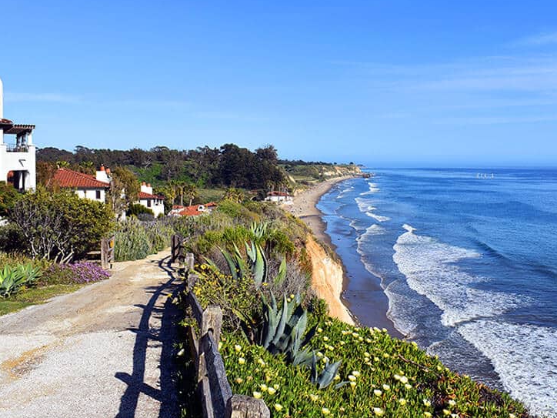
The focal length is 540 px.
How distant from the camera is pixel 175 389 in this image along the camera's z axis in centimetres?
615

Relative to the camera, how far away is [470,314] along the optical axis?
19.0m

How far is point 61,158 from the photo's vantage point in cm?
7329

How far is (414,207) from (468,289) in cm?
4251

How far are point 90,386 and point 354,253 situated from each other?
27.4m

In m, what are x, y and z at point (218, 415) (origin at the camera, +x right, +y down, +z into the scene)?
(-0.42, 1.45, 3.81)

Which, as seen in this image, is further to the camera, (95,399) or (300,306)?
(300,306)

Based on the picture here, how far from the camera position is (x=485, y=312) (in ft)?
63.8

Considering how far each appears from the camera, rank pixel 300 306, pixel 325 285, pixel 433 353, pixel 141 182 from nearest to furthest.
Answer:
pixel 300 306, pixel 433 353, pixel 325 285, pixel 141 182

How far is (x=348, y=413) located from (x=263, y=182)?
70.9 metres

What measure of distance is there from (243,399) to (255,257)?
688 cm

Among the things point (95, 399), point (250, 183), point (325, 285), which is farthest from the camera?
point (250, 183)

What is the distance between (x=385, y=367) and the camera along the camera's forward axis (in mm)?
7518

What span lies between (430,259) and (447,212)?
30056mm

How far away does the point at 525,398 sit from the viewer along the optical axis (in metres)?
11.9

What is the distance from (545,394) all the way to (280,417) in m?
9.96

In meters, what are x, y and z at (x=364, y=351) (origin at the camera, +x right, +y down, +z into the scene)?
(1.25, 2.07, 7.76)

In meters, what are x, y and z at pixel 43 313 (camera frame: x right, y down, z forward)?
(-4.39, 1.95, 10.19)

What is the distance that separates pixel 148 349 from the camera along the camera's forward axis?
299 inches

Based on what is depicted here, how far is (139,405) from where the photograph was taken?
5.75 meters

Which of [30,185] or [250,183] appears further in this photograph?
[250,183]

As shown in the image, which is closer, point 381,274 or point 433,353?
point 433,353

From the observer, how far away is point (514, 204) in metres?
66.9
